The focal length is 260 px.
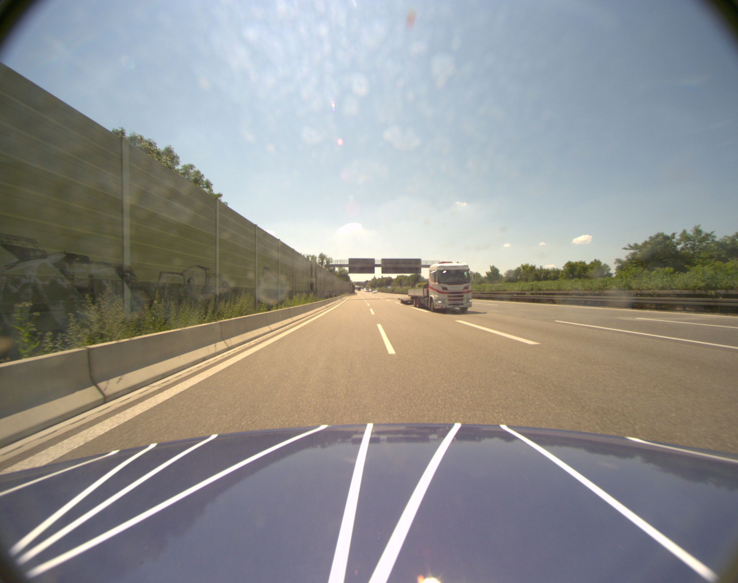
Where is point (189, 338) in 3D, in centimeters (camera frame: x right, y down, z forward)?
(-425, 103, 607)

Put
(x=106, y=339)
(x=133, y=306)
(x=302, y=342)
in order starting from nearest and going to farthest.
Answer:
1. (x=106, y=339)
2. (x=133, y=306)
3. (x=302, y=342)

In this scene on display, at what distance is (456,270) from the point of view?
2004cm

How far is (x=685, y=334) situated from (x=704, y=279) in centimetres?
843

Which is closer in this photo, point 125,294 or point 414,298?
point 125,294

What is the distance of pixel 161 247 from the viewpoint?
7.68 m

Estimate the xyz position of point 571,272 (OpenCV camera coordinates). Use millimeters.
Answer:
(36615, -3990, 47127)

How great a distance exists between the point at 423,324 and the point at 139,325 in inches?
416

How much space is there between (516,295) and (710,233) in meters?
24.9

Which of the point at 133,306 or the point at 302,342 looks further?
the point at 302,342

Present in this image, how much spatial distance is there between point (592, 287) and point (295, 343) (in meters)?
21.6

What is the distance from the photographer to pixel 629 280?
1680cm

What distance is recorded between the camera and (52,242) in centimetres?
504

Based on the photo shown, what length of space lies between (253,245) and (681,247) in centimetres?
4868

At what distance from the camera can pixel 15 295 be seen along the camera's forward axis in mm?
4513

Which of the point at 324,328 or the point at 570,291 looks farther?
the point at 570,291

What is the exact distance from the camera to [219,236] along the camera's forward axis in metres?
10.8

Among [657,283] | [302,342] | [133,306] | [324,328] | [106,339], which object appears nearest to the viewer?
[106,339]

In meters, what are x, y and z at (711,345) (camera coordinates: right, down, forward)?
(9.09, 1.35, 6.90)

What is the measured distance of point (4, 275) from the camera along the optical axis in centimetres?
434

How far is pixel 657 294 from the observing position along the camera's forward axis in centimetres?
1482

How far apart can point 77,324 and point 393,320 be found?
39.7 ft

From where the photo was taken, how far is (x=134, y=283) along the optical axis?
6.83m
